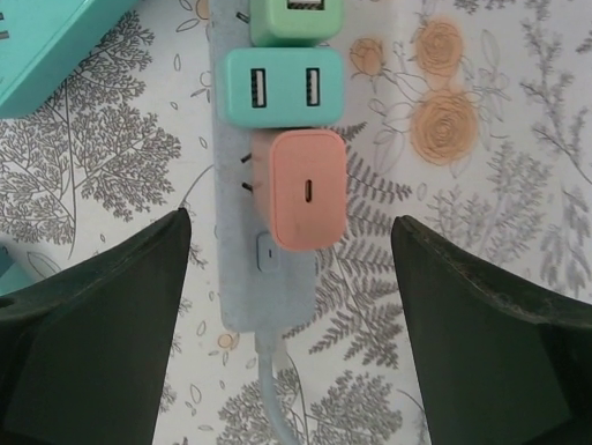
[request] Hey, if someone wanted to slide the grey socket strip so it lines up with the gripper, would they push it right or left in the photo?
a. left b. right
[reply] b. right
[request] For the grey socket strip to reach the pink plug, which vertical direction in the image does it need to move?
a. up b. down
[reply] a. up
